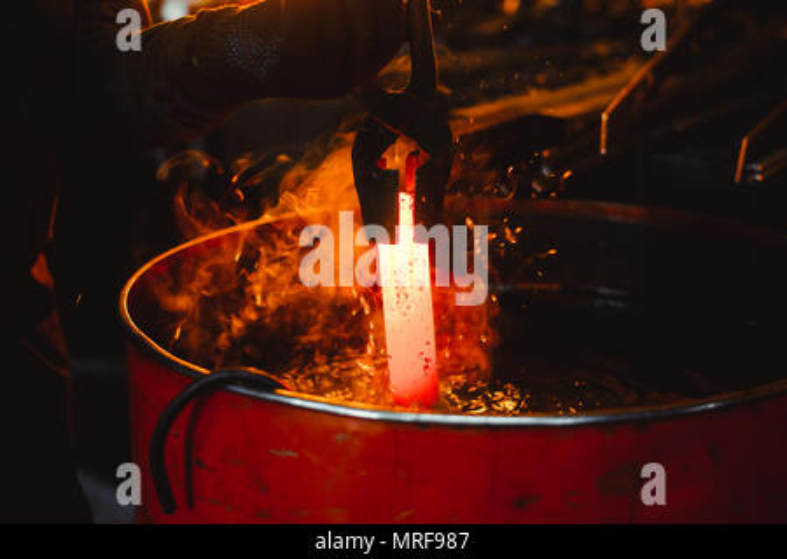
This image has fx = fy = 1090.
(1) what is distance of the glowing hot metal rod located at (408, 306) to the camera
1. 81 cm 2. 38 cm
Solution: 1
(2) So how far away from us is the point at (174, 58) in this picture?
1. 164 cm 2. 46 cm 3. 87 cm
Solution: 3
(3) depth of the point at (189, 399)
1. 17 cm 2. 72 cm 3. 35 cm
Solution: 2
